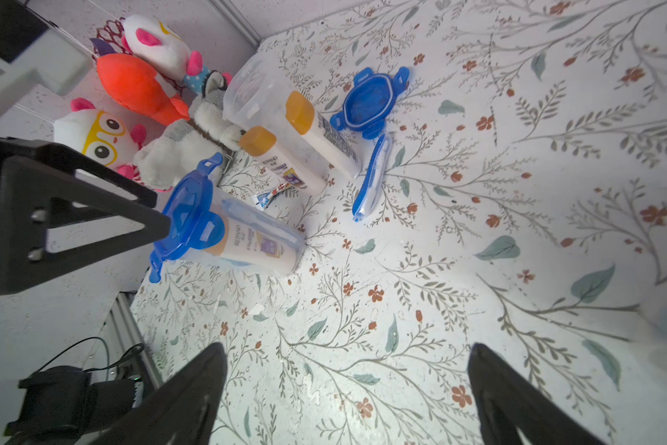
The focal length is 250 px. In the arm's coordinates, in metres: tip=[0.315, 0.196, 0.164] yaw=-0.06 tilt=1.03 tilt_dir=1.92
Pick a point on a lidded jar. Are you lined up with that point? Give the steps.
Lidded jar: at (233, 234)
Where the gripper would land if it went straight down: (448, 352)
Error right in the image: about -0.169 m
Error up in the image: about 0.098 m
Image right, in the arm's axes = (cos(yaw), sin(yaw)) = (cos(-0.06), sin(-0.06)) = (0.998, -0.060)
Image up, in the arm's axes = (-sin(yaw), cos(yaw)) = (0.060, 0.998)
Move = error right * image right + error up * image up = -0.169 * (0.998, -0.060) + 0.098 * (0.060, 0.998) = (-0.163, 0.108) m
Goal = tip + move = (0.315, 0.196) + (-0.163, 0.108) = (0.152, 0.304) m
Length of the move = sqrt((-0.163)^2 + 0.108^2) = 0.196 m
Lined up (within 0.02 m)? 0.196 >= 0.02, so no
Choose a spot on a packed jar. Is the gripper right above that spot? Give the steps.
Packed jar: at (256, 245)
Where the gripper would land if it went straight down: (448, 352)
Error right in the image: about -0.172 m
Error up in the image: about 0.096 m
Image right, in the arm's axes = (cos(yaw), sin(yaw)) = (cos(-0.06), sin(-0.06)) = (0.998, -0.060)
Image up, in the arm's axes = (-sin(yaw), cos(yaw)) = (0.060, 0.998)
Move = error right * image right + error up * image up = -0.172 * (0.998, -0.060) + 0.096 * (0.060, 0.998) = (-0.166, 0.106) m
Goal = tip + move = (0.315, 0.196) + (-0.166, 0.106) = (0.149, 0.302) m
Length of the move = sqrt((-0.166)^2 + 0.106^2) = 0.197 m
Lined up (within 0.02 m)? 0.197 >= 0.02, so no
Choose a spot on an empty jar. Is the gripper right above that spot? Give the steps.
Empty jar: at (260, 91)
Where the gripper would land if it went straight down: (448, 352)
Error right in the image: about -0.119 m
Error up in the image: about 0.224 m
Image right, in the arm's axes = (cos(yaw), sin(yaw)) = (cos(-0.06), sin(-0.06)) = (0.998, -0.060)
Image up, in the arm's axes = (-sin(yaw), cos(yaw)) = (0.060, 0.998)
Move = error right * image right + error up * image up = -0.119 * (0.998, -0.060) + 0.224 * (0.060, 0.998) = (-0.105, 0.231) m
Goal = tip + move = (0.315, 0.196) + (-0.105, 0.231) = (0.210, 0.427) m
Length of the move = sqrt((-0.105)^2 + 0.231^2) = 0.254 m
Lined up (within 0.02 m)? 0.254 >= 0.02, so no
